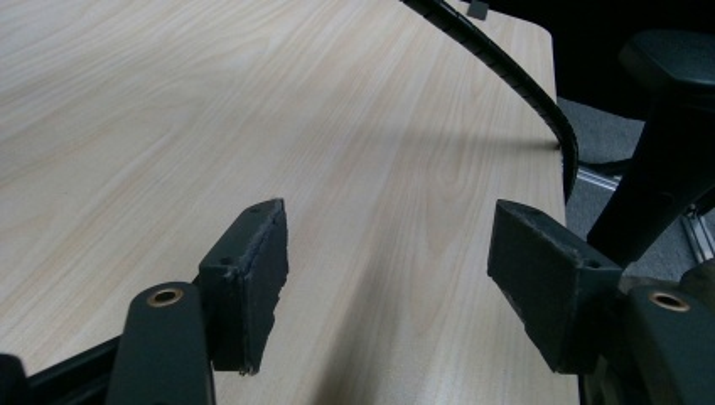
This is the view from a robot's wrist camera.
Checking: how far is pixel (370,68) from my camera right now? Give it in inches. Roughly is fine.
Maybe 11 inches.

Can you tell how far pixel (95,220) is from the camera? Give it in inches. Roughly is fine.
6 inches or so.

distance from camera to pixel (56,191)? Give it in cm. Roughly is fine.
It's about 17 centimetres away.

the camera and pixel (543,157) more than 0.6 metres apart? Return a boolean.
false

